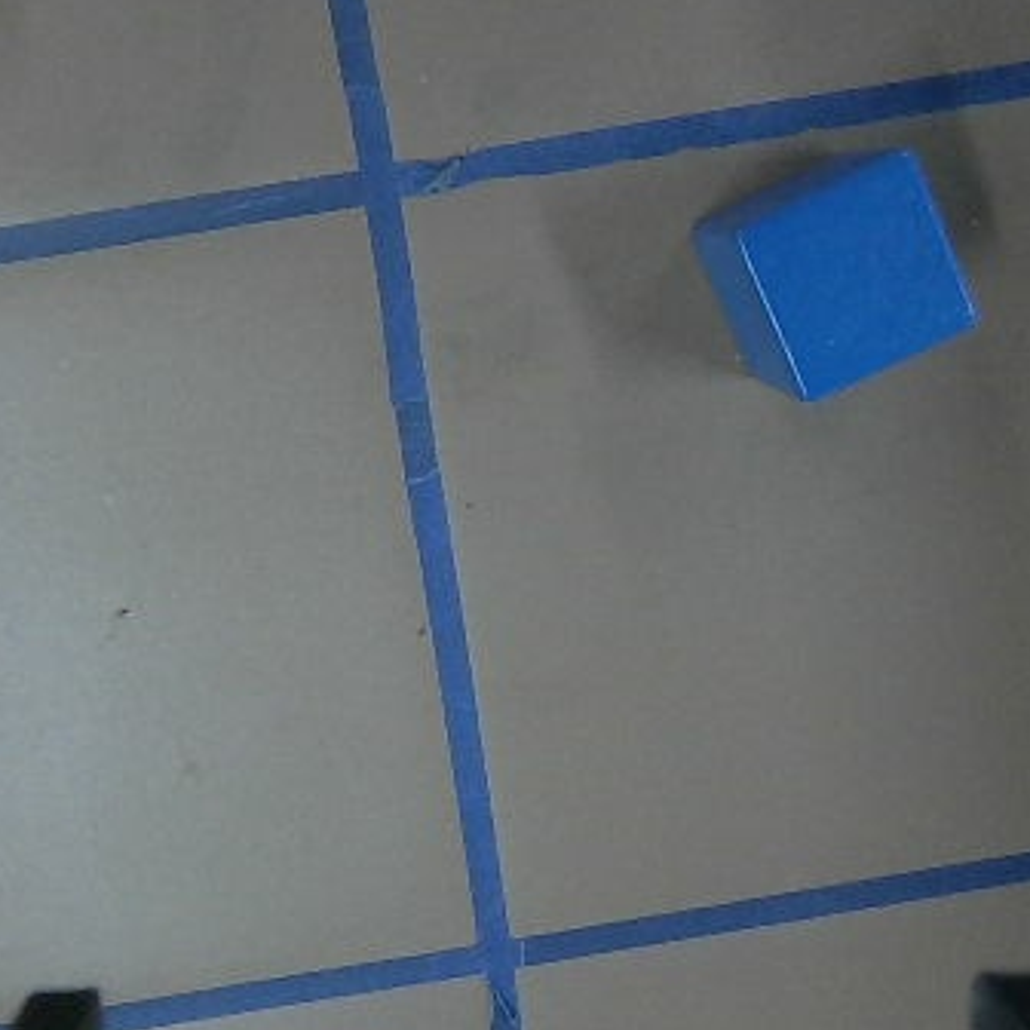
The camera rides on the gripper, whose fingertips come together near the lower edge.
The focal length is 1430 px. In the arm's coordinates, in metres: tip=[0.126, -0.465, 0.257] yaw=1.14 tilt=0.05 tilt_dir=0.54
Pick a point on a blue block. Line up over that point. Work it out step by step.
Blue block: at (835, 271)
Where the gripper would land: (426, 571)
Gap right in the picture ~ 0.102 m
Gap up in the picture ~ 0.084 m
Picture right, in the arm's axes = (cos(yaw), sin(yaw)) = (cos(1.14), sin(1.14)) = (0.418, 0.909)
Picture up, in the arm's axes = (-sin(yaw), cos(yaw)) = (-0.909, 0.418)
Move = gap right * picture right + gap up * picture up = 0.102 * (0.418, 0.909) + 0.084 * (-0.909, 0.418) = (-0.034, 0.128) m
New position = tip + move = (0.126, -0.465) + (-0.034, 0.128) = (0.092, -0.337) m
Distance to move = sqrt((-0.034)**2 + 0.128**2) = 0.132 m
Lined up to begin with (within 0.02 m)? 0.132 >= 0.02, so no
